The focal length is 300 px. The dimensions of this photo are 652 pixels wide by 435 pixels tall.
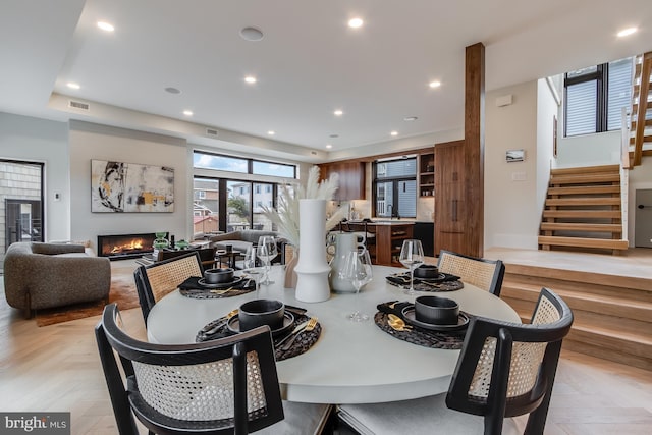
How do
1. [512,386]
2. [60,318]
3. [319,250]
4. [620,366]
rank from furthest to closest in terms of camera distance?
[60,318], [620,366], [319,250], [512,386]

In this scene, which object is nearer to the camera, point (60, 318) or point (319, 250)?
point (319, 250)

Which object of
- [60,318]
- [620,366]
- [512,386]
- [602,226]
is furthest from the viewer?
[602,226]

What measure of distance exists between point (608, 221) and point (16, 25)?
752 cm

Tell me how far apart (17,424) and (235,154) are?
6.42 metres

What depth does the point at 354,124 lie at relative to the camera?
595 centimetres

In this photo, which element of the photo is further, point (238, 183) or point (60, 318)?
point (238, 183)

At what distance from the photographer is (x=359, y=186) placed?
26.0 feet

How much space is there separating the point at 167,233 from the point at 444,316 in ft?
20.3

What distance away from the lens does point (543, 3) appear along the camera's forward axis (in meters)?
2.48

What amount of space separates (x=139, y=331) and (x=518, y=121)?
17.3 feet

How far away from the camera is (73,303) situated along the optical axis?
3.38 m

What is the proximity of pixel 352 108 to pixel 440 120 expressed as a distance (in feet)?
6.13

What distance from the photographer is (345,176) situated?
323 inches

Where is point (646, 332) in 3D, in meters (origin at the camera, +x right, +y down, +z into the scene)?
(2.52, 0.90, 2.32)

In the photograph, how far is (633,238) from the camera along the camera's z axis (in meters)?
4.69

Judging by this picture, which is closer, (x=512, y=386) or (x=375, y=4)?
(x=512, y=386)

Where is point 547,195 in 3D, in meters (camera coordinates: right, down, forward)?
(3.63, -0.37, 4.84)

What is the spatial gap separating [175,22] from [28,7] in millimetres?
1029

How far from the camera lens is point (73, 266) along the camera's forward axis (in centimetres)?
326

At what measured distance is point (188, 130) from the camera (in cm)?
584

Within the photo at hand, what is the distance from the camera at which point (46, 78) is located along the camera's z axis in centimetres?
358

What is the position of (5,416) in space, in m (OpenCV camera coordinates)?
(-1.78, 1.10, 1.64)
